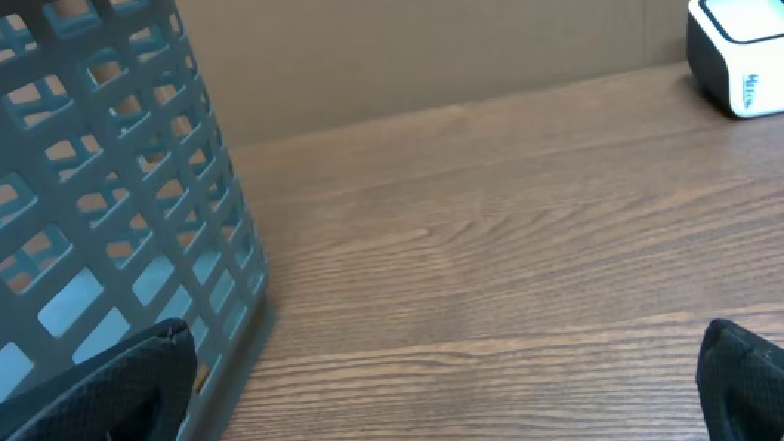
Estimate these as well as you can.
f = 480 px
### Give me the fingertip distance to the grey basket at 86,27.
Roughly 21.5 cm.

